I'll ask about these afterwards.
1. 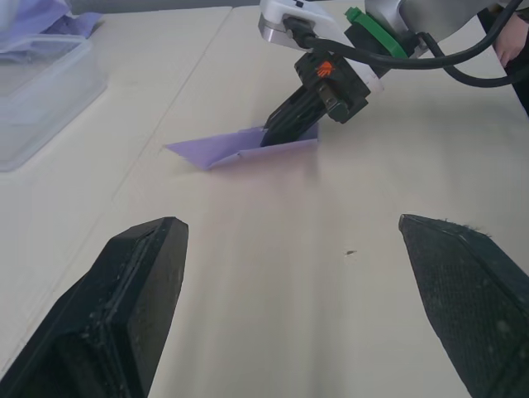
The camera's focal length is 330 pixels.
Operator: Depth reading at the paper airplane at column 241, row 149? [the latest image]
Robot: 30.8 cm
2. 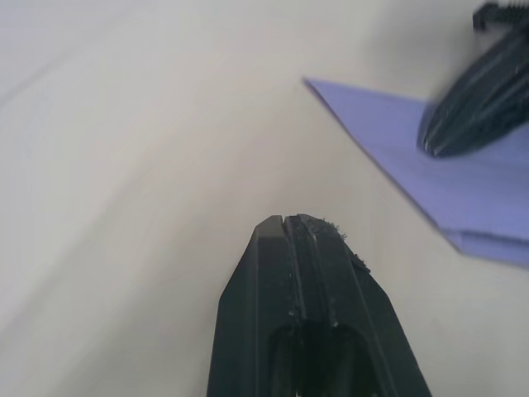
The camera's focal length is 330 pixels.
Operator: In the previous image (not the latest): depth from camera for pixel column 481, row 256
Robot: 6.6 cm
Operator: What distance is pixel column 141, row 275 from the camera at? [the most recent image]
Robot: 10.4 cm
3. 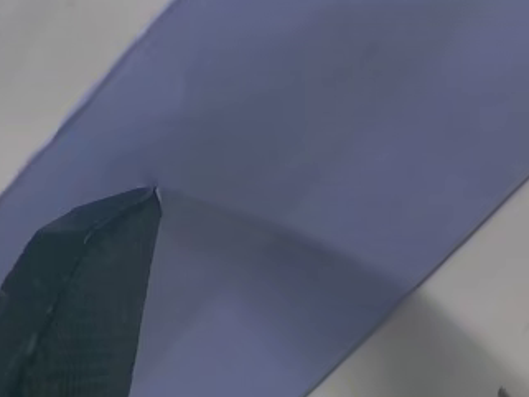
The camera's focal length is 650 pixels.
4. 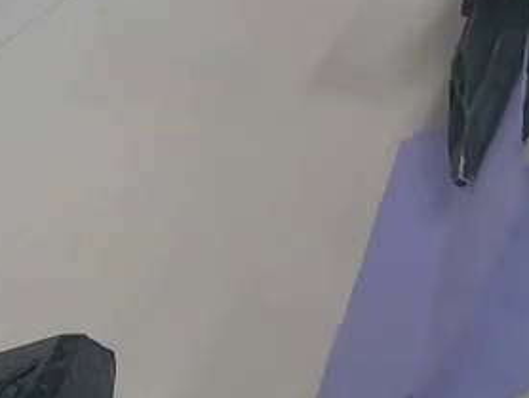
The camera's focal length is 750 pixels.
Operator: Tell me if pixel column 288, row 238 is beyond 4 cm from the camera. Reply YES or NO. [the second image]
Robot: YES
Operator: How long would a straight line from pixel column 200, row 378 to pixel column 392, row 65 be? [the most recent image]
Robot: 15.2 cm
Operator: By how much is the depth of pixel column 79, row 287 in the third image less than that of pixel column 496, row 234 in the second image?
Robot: 3.5 cm
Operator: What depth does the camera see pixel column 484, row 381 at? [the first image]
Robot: 6.4 cm
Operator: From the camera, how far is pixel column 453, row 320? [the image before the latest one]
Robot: 12.2 cm
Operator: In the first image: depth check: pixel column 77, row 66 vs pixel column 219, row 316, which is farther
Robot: pixel column 77, row 66
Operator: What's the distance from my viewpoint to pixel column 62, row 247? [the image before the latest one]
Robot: 7.6 cm
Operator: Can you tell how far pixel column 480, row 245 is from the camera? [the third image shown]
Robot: 12.2 cm
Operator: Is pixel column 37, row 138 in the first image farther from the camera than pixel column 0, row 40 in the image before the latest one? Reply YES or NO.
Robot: YES
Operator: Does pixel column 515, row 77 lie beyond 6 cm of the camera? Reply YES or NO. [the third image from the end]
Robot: YES
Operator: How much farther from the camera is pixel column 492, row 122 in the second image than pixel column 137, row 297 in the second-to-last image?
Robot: 2.6 cm
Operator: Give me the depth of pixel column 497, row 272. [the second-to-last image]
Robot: 12.0 cm
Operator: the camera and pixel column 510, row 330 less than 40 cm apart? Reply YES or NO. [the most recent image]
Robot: YES
